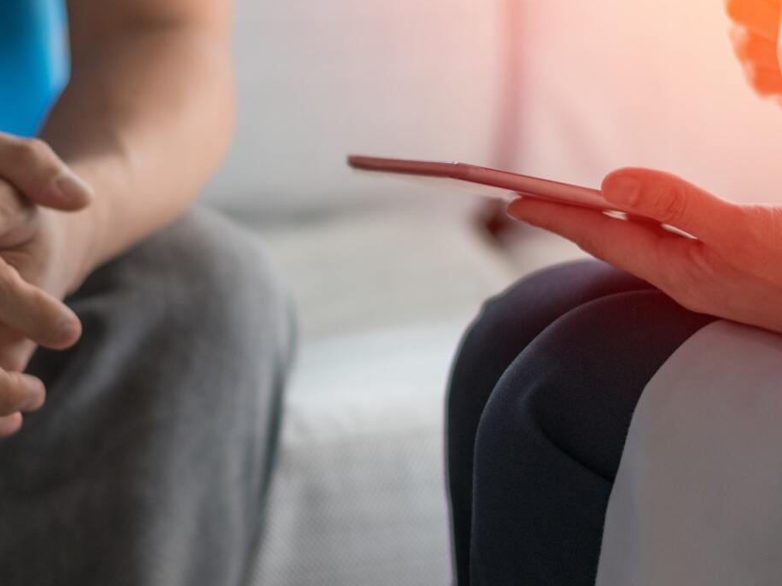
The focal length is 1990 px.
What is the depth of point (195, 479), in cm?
123.3
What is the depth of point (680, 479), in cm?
92.6
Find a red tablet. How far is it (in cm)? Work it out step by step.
Pixel: (487, 179)
Opposite edges: (349, 159), (626, 211)
Apparent size = √((626 - 349)² + (211 - 159)²) = 282 px
Physical size ≈ 13.8 cm
Distance = focal length × physical size / apparent size = 1990 × 13.8 / 282 = 97.4 cm
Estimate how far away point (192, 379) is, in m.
1.252
